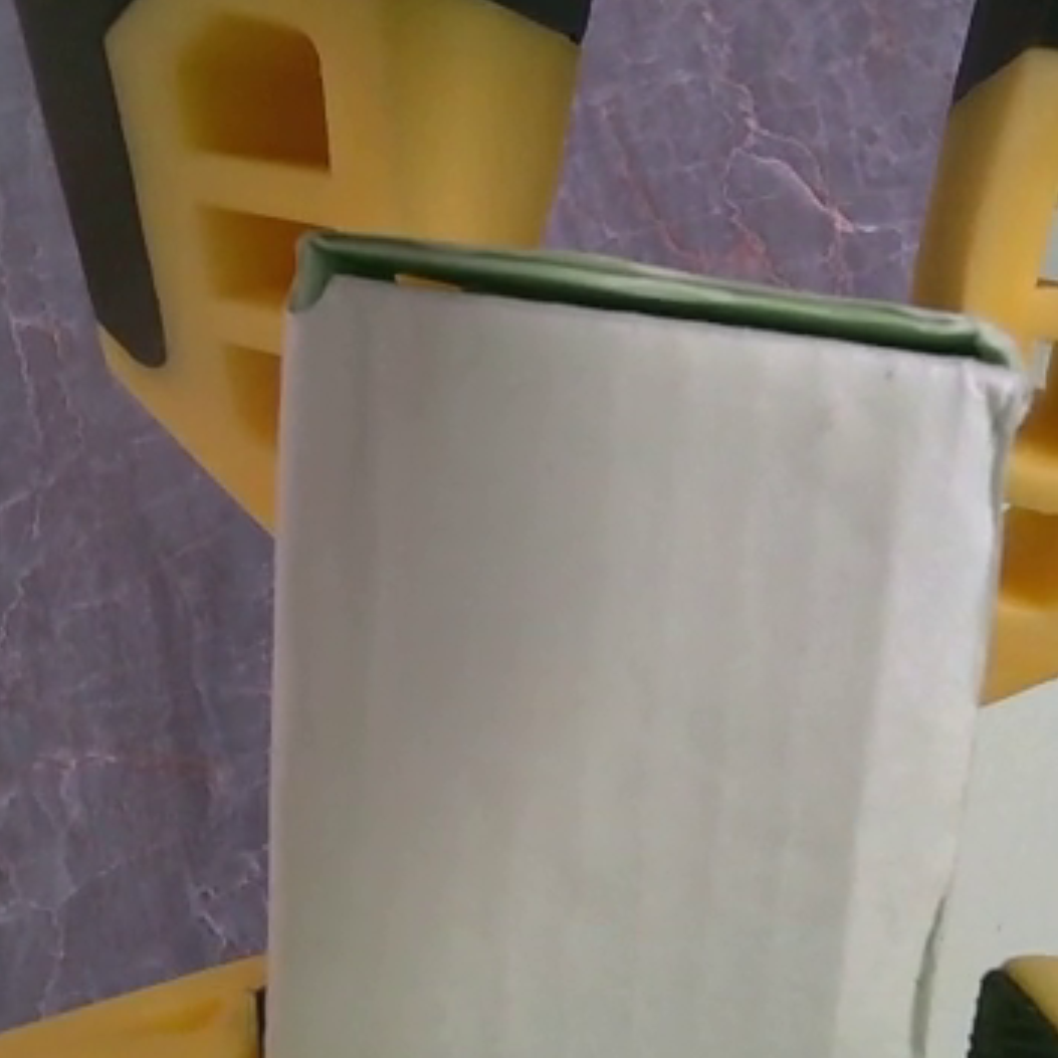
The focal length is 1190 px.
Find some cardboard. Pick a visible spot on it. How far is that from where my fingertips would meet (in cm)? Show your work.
Where the fingertips would meet: at (660, 1005), depth ≈ 9.4 cm
Cardboard: at (637, 580), depth ≈ 6.3 cm
Forward = object depth − fingertip depth = 6.3 − 9.4 = -3.1 cm
Right of the fingertips ≈ -0.2 cm
Down from the fingertips ≈ -3.4 cm
Straight-line distance = √(forward² + right² + down²) = √((-3.1)² + (-0.2)² + (-3.4)²) = 4.6 cm
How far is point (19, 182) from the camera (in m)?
0.34
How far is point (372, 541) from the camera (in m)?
0.07
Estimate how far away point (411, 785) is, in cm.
6.6
